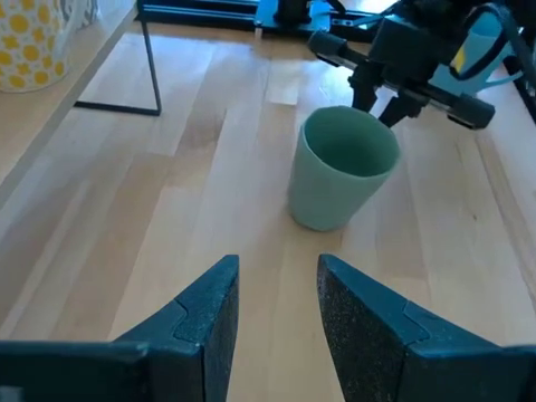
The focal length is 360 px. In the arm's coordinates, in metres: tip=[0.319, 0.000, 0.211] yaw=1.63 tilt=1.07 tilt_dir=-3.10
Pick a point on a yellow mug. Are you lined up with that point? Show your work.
Yellow mug: pixel (10, 34)
Where the gripper would land if lowered vertically: below the picture
Error right in the picture ≈ -0.164 m
Error up in the picture ≈ 0.181 m
Picture right, in the arm's axes = (cos(yaw), sin(yaw)) = (cos(1.63), sin(1.63)) = (-0.059, 0.998)
Picture up, in the arm's axes = (-sin(yaw), cos(yaw)) = (-0.998, -0.059)
Move = error right × picture right + error up × picture up = -0.164 × (-0.059, 0.998) + 0.181 × (-0.998, -0.059) = (-0.171, -0.174) m
Target = tip + move = (0.319, 0.000) + (-0.171, -0.174) = (0.148, -0.174) m
Length of the move = √((-0.171)² + (-0.174)²) = 0.244 m
Lined up (within 0.02 m)? 0.244 ≥ 0.02, so no
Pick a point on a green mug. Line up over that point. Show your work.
Green mug: pixel (347, 152)
Where the gripper would land if lowered vertically: below the picture
Error right in the picture ≈ 0.102 m
Error up in the picture ≈ 0.228 m
Picture right, in the arm's axes = (cos(yaw), sin(yaw)) = (cos(1.63), sin(1.63)) = (-0.059, 0.998)
Picture up, in the arm's axes = (-sin(yaw), cos(yaw)) = (-0.998, -0.059)
Move = error right × picture right + error up × picture up = 0.102 × (-0.059, 0.998) + 0.228 × (-0.998, -0.059) = (-0.234, 0.088) m
Target = tip + move = (0.319, 0.000) + (-0.234, 0.088) = (0.085, 0.088) m
Length of the move = √((-0.234)² + 0.088²) = 0.250 m
Lined up already (within 0.02 m)? 0.250 ≥ 0.02, so no
